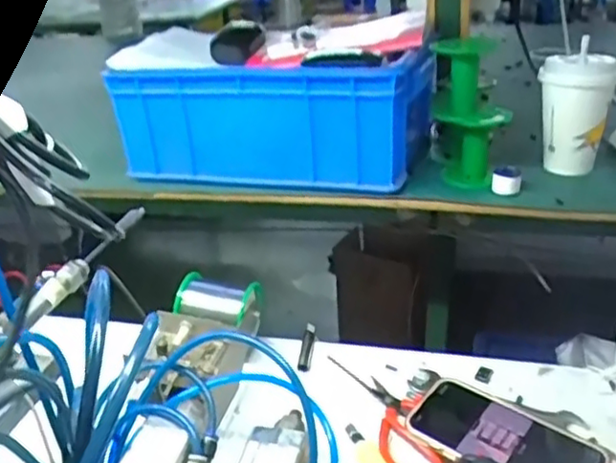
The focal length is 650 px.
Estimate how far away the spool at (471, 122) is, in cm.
69.8
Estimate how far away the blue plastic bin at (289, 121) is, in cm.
73.6
